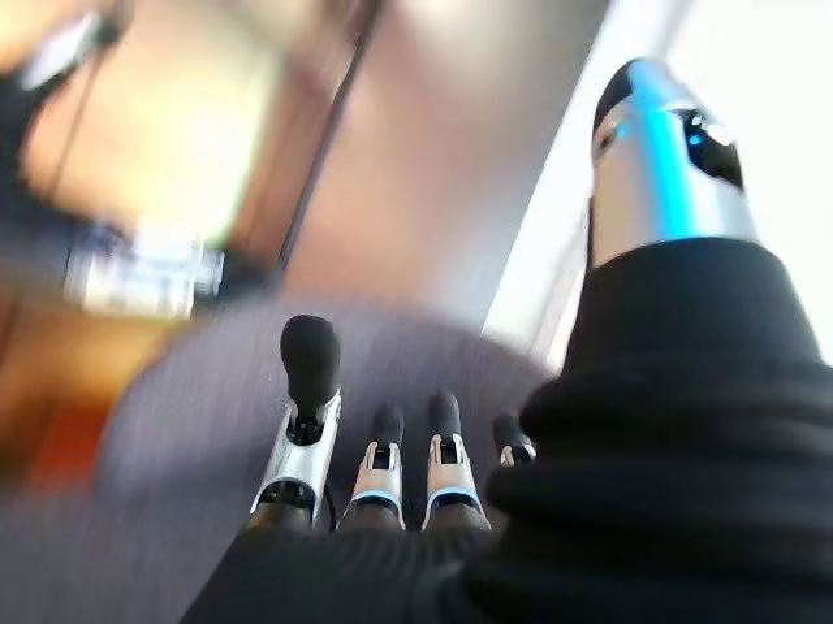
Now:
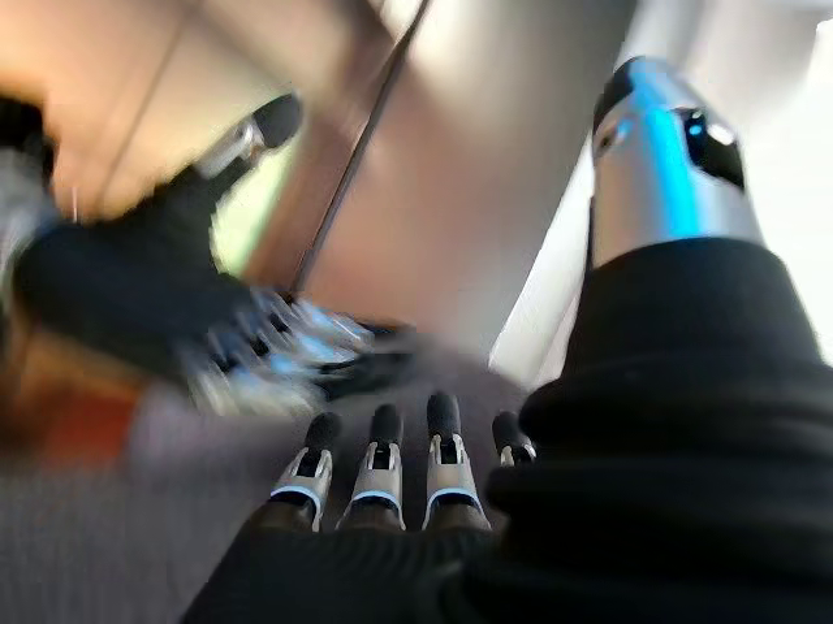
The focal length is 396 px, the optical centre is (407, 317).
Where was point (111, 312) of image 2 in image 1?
out of view
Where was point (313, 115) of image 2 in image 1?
[287, 66]
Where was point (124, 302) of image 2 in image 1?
out of view
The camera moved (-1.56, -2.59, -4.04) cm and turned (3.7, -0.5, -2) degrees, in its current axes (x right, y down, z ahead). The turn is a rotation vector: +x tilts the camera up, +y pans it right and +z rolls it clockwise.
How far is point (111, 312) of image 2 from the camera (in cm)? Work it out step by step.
In image 1: out of view, so can't triangulate
Depth by eye ~ 14.8 cm
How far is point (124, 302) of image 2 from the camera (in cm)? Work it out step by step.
In image 1: out of view, so can't triangulate
Depth by eye ~ 14.9 cm
